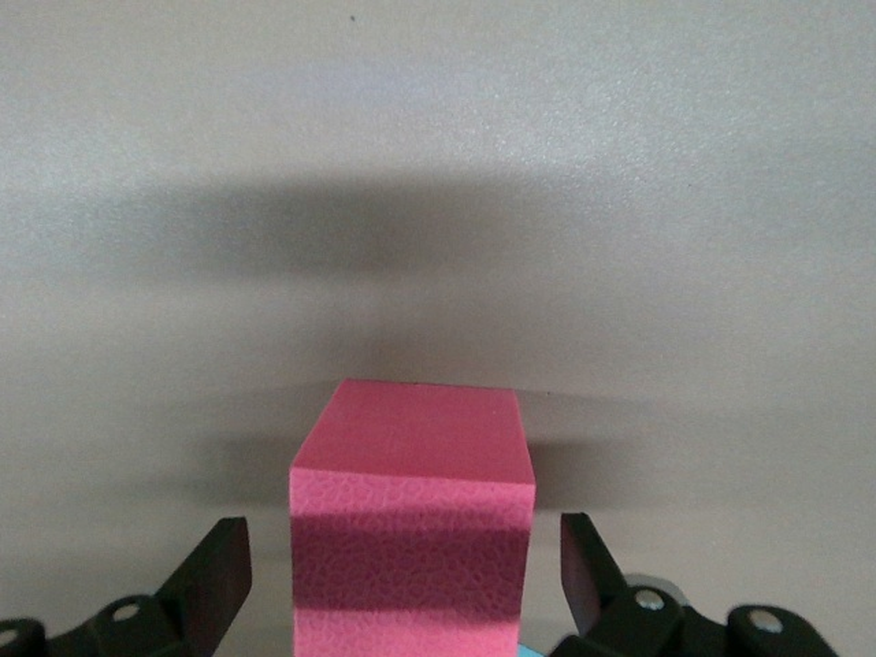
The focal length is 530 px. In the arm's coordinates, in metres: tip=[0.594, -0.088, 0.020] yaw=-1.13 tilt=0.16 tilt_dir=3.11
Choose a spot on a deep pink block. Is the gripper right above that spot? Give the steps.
Deep pink block: pixel (412, 482)
Going straight down, the gripper lands at: (406, 523)
Gap right in the picture ≈ 0.006 m
Gap up in the picture ≈ 0.033 m
Picture right, in the arm's axes = (cos(yaw), sin(yaw)) = (cos(-1.13), sin(-1.13)) = (0.427, -0.904)
Picture up, in the arm's axes = (-sin(yaw), cos(yaw)) = (0.904, 0.427)
Move = gap right × picture right + gap up × picture up = 0.006 × (0.427, -0.904) + 0.033 × (0.904, 0.427) = (0.032, 0.009) m
Goal = tip + move = (0.594, -0.088) + (0.032, 0.009) = (0.626, -0.079) m
Distance to move = √(0.032² + 0.009²) = 0.033 m
Lined up (within 0.02 m)? 0.033 ≥ 0.02, so no
